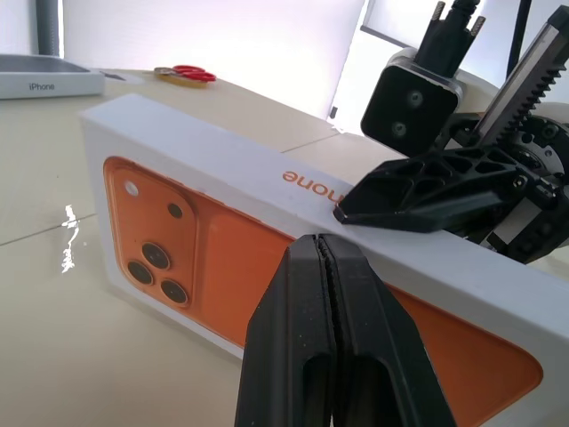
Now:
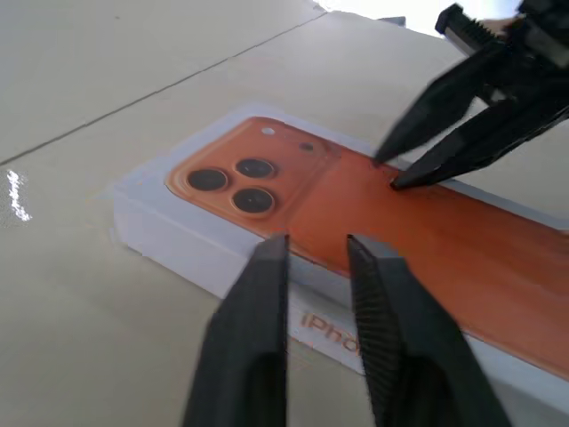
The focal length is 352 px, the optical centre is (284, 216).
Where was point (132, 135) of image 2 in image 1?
hidden
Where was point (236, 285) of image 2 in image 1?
on the gripper
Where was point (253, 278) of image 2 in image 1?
on the gripper
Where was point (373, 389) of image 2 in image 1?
on the gripper
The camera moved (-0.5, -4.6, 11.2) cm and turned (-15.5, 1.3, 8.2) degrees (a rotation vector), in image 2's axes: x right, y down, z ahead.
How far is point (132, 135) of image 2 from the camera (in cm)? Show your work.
Same point in image 1: hidden, so can't triangulate
Estimated depth ~ 19.7 cm
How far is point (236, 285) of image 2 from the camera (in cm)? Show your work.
Same point in image 1: it moves with the camera, so can't triangulate
Estimated depth ~ 7.5 cm
